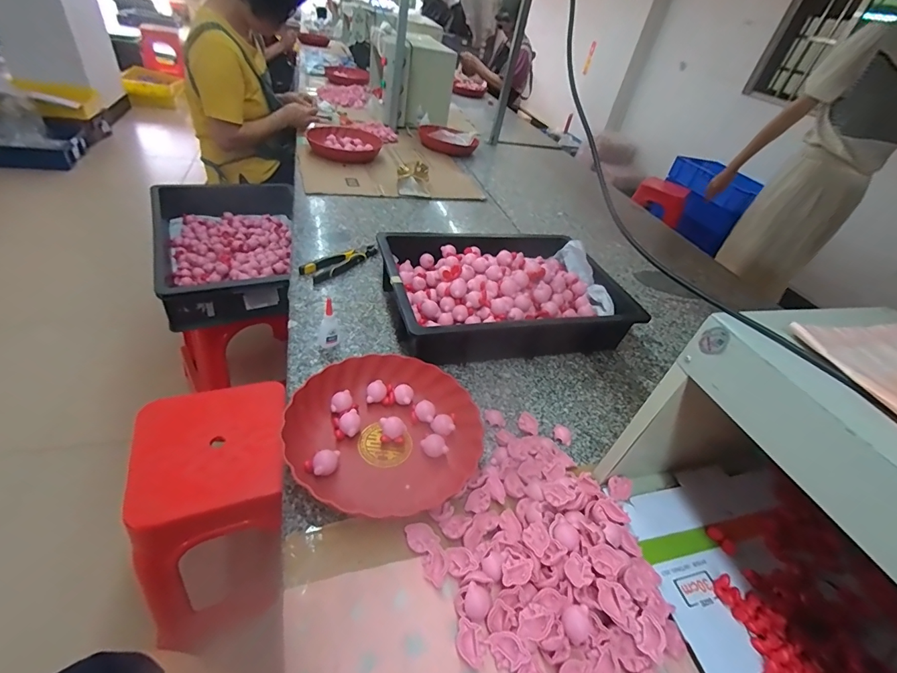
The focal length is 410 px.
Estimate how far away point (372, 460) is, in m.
0.502
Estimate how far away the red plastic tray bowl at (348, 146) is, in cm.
143.6
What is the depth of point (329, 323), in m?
0.641
